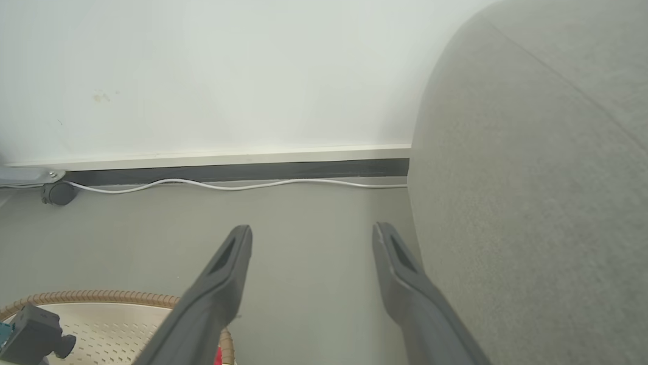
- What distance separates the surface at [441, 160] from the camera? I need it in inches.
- That's 11.8in.
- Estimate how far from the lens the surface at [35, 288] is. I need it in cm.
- 48.6cm from the camera.
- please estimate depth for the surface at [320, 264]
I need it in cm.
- Estimated at 49.1cm.
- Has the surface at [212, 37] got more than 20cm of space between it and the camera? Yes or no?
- yes
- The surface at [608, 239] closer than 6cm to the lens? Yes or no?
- no
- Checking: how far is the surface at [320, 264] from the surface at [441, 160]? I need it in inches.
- Just about 10.8in.
